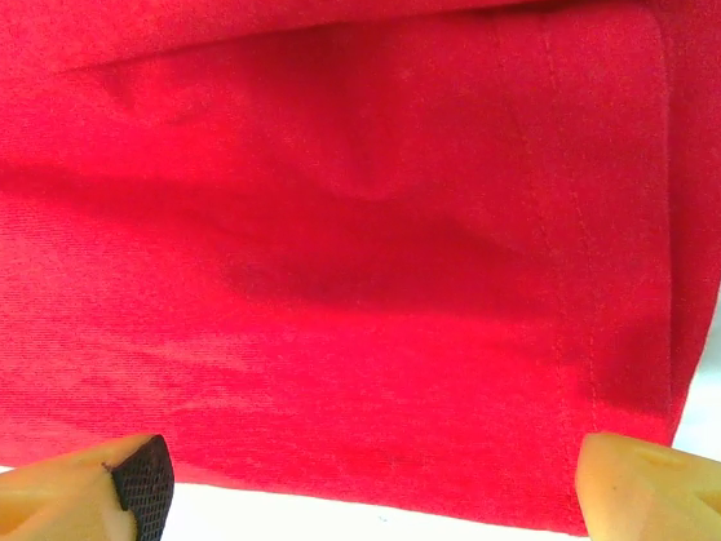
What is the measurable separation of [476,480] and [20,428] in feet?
0.409

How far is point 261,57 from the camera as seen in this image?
0.091 metres

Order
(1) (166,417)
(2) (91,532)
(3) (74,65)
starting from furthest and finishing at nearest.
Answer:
1. (1) (166,417)
2. (3) (74,65)
3. (2) (91,532)

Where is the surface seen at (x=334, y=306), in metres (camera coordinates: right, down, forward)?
(-0.006, 0.008, 0.109)

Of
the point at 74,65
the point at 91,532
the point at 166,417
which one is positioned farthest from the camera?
the point at 166,417

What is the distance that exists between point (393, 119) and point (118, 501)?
0.077 meters

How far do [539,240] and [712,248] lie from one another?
1.23 inches

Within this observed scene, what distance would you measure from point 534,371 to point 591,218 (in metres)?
0.035

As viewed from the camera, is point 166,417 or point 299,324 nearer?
point 299,324

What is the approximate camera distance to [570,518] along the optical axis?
120 mm

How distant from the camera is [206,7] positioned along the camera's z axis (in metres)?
0.085

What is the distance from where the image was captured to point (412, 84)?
0.089m

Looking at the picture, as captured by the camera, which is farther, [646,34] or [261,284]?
[261,284]

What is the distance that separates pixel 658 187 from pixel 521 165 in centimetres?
2.4

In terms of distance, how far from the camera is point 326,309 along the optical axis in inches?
4.31

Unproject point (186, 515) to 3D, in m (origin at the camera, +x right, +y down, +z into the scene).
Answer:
(-0.051, 0.072, 0.149)

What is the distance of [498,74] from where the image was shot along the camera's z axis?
0.085 m

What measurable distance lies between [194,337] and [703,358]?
0.362 ft

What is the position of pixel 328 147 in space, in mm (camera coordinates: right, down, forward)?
(-6, -23, 95)

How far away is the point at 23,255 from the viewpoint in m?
0.114

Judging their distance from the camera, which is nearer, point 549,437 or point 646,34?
point 646,34

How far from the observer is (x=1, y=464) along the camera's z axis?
0.152 metres

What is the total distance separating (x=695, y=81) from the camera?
81 millimetres
